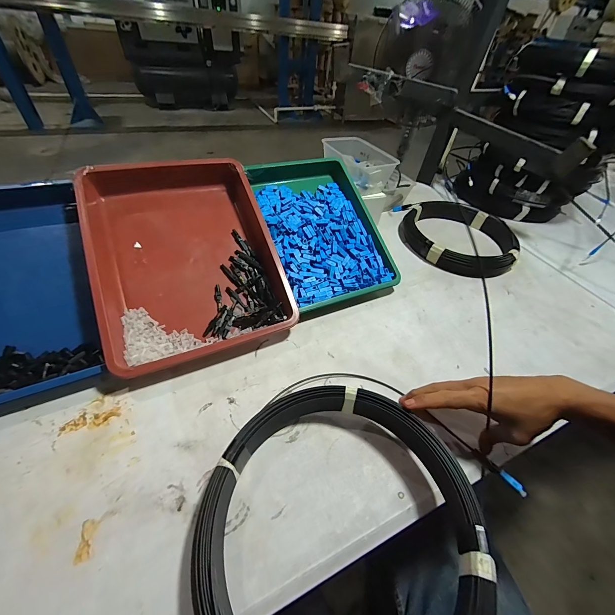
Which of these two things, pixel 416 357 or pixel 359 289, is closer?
pixel 416 357

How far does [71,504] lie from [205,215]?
43.5 centimetres

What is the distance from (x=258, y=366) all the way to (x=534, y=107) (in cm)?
85.4

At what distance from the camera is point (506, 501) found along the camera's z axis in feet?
3.23

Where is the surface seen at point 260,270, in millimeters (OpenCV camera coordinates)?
(-83, -67, 503)

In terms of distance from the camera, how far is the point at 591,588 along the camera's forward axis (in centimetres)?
82.3

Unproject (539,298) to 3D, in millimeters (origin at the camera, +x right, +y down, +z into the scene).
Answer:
(479, -19, 582)

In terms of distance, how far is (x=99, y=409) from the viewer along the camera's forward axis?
0.37 meters

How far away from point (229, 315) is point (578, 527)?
1.33 meters

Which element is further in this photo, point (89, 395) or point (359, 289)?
point (359, 289)

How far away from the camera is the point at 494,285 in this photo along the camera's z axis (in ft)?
1.93

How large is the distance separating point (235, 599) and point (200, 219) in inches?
20.02

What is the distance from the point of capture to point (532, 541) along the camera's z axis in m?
0.91

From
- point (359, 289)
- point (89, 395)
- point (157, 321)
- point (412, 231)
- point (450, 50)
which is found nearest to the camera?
point (89, 395)

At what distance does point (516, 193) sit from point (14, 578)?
1127mm

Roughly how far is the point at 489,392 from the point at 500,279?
395mm

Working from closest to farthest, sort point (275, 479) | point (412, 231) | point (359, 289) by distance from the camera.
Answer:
point (275, 479) < point (359, 289) < point (412, 231)

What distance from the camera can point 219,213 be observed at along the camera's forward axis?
0.53m

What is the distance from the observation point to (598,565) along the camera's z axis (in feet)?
2.82

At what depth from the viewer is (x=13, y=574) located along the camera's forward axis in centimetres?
26.1

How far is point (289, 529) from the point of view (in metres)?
0.30

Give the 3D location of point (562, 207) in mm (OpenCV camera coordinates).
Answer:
(782, -307, 857)
